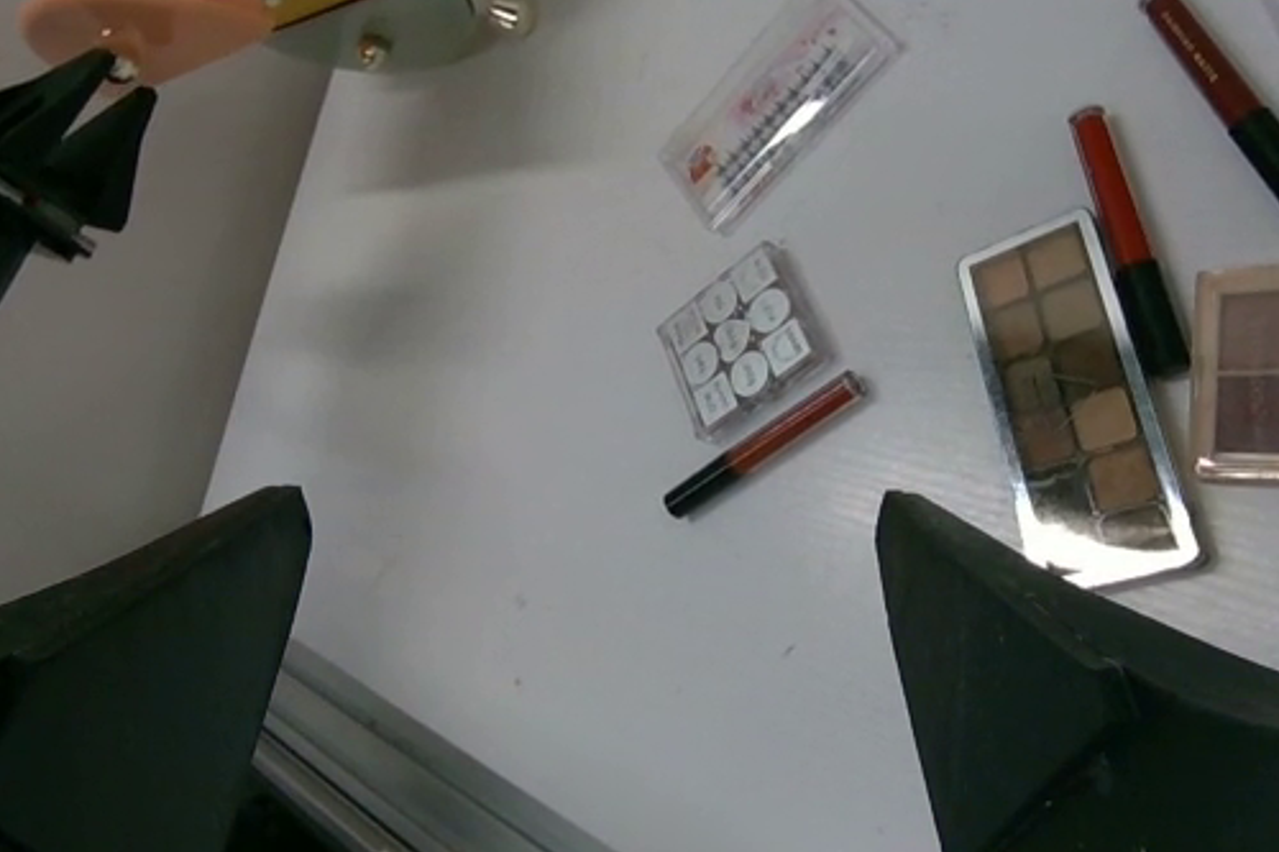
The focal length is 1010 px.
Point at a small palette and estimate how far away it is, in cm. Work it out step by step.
Position in the image: (748, 339)
Endpoints: (680, 390), (805, 296)
Size in the image = sqrt((805 - 680)**2 + (390 - 296)**2) = 156 px
Real size ~ 7.2 cm
Distance from the camera = focal length * real size / size in the image = 1010 * 7.2 / 156 = 46.6 cm
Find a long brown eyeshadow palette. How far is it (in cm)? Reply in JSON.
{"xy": [1106, 520], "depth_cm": 32.8}
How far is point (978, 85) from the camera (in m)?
0.405
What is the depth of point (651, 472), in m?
0.476
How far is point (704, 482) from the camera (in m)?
0.440
